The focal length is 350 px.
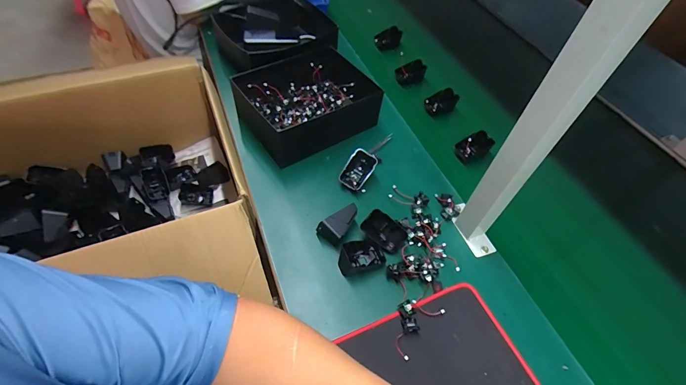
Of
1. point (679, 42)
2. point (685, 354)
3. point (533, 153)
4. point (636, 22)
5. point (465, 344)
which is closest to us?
point (636, 22)

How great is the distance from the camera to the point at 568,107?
356 millimetres

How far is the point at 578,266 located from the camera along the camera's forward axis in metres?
0.629

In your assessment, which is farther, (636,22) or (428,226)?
(428,226)

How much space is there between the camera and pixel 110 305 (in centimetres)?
26.2

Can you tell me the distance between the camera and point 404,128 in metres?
0.698

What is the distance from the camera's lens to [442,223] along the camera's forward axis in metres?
0.588

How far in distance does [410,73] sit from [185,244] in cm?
60.0

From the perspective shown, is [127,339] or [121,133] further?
[121,133]

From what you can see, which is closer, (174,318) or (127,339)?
(127,339)

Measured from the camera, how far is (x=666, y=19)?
1.360 m

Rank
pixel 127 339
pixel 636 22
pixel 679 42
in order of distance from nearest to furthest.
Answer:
pixel 127 339
pixel 636 22
pixel 679 42

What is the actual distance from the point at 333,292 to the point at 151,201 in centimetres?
43.6

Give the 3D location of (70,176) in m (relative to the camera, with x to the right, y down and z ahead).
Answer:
(-0.531, -0.031, 0.681)

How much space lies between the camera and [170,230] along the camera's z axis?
481mm

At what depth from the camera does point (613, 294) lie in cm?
60.9

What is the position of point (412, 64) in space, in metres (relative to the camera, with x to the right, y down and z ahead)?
(0.158, -0.292, 0.795)

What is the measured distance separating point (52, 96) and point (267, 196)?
1.279 ft

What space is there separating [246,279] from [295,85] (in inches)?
16.03

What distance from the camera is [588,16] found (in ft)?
1.002

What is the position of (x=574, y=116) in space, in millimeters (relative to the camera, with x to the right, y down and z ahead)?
(247, -82, 373)

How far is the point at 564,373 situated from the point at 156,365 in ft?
1.612

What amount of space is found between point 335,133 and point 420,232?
0.246 meters
